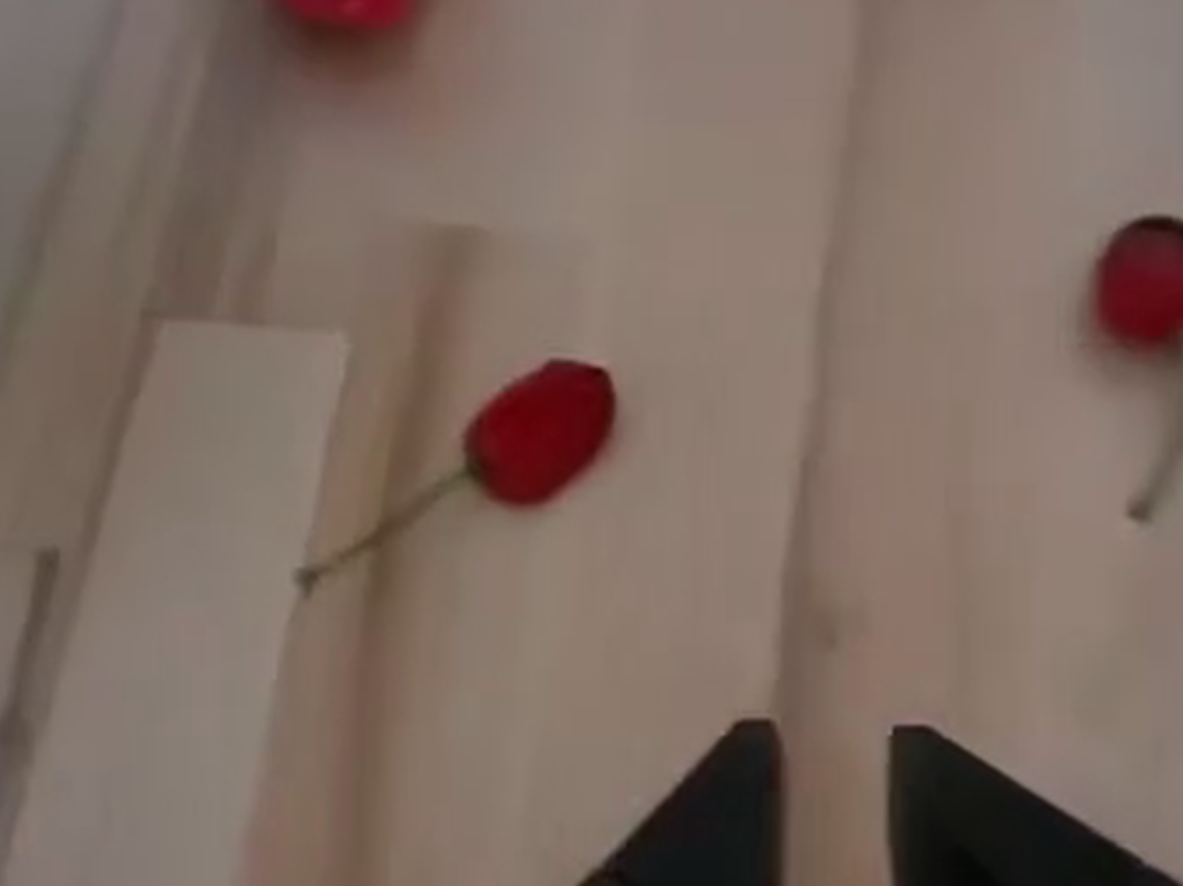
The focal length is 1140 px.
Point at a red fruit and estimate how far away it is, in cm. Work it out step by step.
Pixel: (1163, 267)
Edge pixels: (1163, 218), (1163, 344)
Size in the image = 344 - 218 = 126 px
True size ≈ 2.3 cm
Distance = focal length * true size / size in the image = 1140 * 2.3 / 126 = 20.8 cm
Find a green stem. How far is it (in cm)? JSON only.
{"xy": [425, 499], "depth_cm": 22.0}
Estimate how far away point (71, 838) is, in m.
0.210
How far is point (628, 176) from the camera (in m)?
0.233
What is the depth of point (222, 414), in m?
0.227
